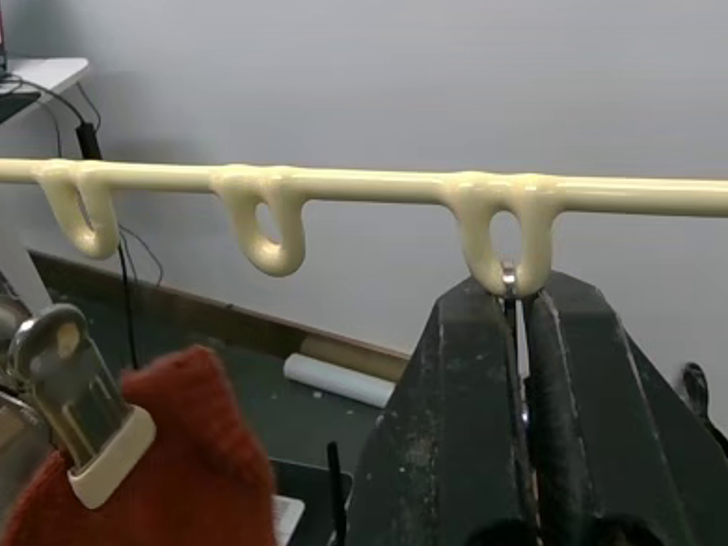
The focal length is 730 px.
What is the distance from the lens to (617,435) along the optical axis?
0.210 feet

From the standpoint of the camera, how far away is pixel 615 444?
0.063 meters

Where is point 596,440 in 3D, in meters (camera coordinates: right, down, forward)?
(0.021, 0.015, 0.064)

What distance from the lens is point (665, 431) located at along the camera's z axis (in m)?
0.065

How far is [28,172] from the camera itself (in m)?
0.128

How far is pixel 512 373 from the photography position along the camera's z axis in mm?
74

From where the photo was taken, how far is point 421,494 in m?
0.063

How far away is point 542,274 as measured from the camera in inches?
3.62

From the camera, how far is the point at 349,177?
0.354 feet

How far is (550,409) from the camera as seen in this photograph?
0.072 metres
